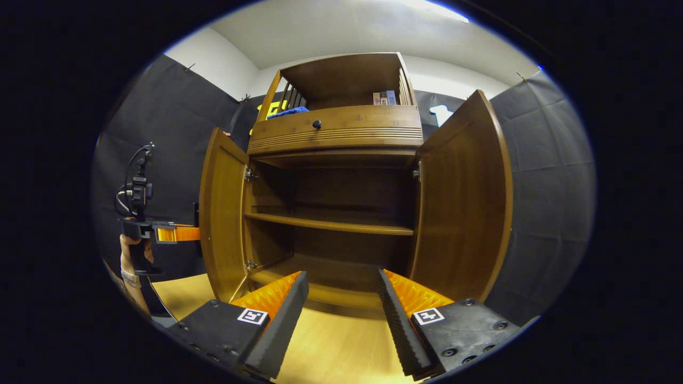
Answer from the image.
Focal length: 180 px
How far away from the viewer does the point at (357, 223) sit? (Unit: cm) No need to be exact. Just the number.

50

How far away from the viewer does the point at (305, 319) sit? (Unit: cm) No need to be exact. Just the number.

45

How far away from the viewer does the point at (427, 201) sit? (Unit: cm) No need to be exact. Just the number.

33

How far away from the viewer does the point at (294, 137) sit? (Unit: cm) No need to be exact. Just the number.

48

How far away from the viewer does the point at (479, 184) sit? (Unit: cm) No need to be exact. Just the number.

15

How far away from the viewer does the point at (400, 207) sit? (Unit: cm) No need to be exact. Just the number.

76

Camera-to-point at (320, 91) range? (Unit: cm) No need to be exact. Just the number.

82

